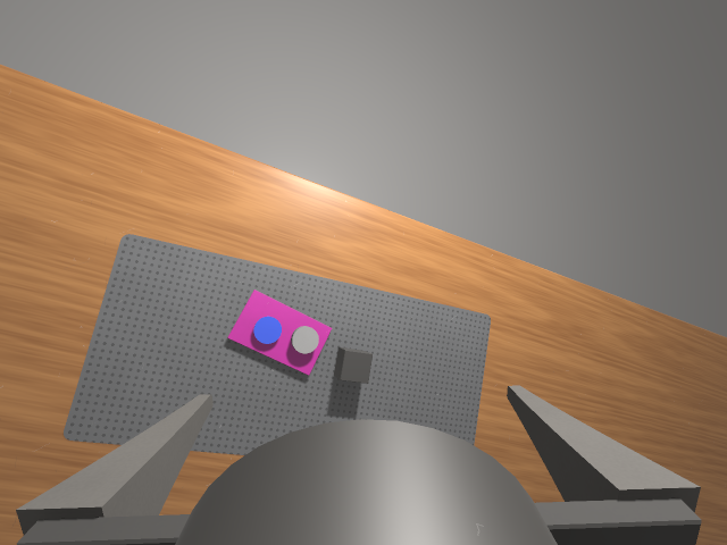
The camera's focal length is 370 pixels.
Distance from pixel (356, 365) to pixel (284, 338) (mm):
98 millimeters
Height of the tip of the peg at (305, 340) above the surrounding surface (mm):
15 millimeters
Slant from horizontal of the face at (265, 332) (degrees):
0°
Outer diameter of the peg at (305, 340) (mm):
34 millimeters
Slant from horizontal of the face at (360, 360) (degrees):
0°
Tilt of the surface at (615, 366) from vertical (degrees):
90°
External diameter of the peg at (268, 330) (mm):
34 millimeters
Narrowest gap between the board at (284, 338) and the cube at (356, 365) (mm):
21 millimeters
